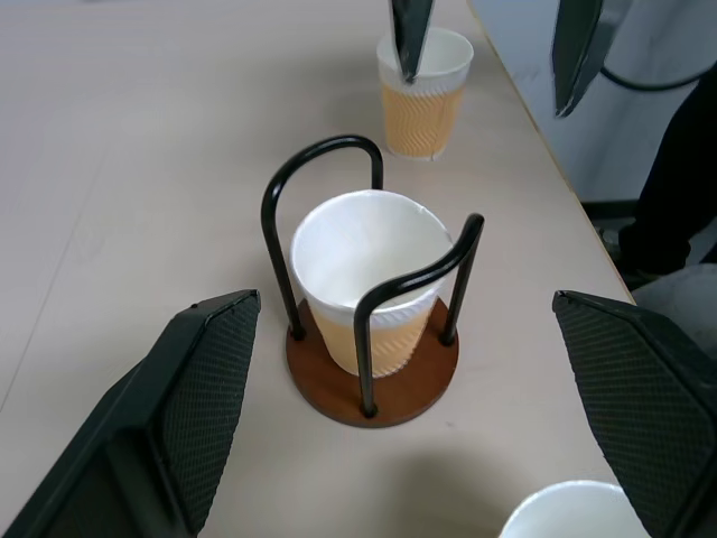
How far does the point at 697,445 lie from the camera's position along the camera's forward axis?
6.1 centimetres

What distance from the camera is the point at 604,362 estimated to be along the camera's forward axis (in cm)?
8.4

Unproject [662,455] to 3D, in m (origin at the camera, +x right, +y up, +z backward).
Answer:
(0.047, -0.029, -0.068)

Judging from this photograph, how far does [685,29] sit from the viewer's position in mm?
896

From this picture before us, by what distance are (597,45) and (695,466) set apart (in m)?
0.122

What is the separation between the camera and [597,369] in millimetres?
87

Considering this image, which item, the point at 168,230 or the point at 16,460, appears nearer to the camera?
the point at 16,460

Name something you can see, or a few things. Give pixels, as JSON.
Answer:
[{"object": "wire cup holder", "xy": [369, 381]}]

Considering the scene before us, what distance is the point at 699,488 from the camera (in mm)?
62

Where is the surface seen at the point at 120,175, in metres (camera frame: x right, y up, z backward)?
(-0.201, 0.080, -0.367)

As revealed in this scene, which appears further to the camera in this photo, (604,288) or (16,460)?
(604,288)

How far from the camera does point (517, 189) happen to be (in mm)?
353

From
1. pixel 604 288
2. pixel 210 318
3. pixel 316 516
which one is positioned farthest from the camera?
pixel 604 288

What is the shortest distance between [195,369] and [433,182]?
12.39 inches

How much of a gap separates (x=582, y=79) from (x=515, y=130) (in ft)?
0.922

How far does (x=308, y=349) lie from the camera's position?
0.871ft

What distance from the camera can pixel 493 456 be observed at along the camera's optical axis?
238mm

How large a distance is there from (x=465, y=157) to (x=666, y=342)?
1.072 ft
